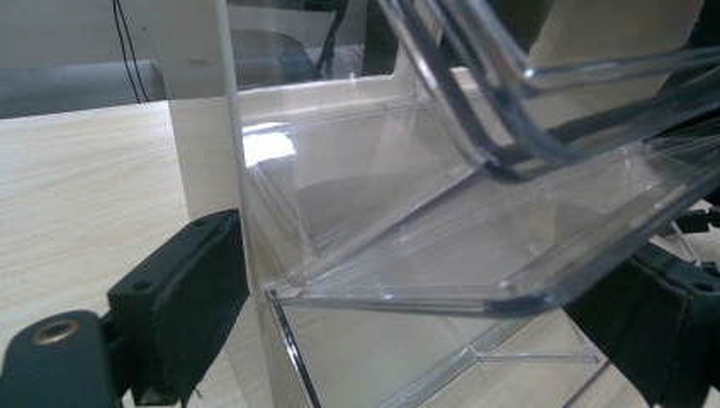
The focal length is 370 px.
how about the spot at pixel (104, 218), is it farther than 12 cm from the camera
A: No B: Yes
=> B
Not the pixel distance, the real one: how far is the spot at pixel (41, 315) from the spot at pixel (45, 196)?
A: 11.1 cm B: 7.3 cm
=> A
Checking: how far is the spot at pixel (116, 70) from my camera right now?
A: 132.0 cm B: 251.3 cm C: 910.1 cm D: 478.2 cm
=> A
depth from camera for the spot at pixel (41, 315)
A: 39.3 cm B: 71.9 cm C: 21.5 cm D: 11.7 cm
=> C
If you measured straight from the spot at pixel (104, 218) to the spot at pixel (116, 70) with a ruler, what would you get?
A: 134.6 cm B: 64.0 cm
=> A
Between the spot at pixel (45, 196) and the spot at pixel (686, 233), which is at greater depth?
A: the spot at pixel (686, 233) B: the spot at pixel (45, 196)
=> A
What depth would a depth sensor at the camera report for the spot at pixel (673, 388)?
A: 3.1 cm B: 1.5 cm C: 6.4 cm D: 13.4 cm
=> C
